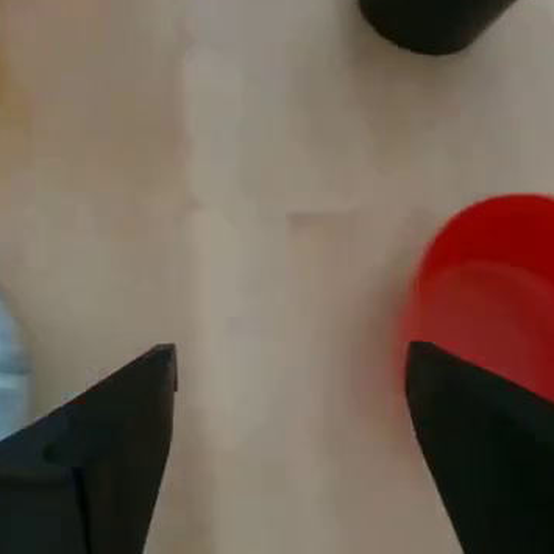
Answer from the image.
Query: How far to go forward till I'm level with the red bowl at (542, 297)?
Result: 12.7 cm forward.
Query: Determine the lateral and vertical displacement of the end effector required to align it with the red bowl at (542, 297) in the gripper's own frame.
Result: It's 13.5 cm right and 3.9 cm down.
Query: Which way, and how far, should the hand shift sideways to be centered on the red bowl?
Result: Roughly 13.5 cm right for the red bowl.
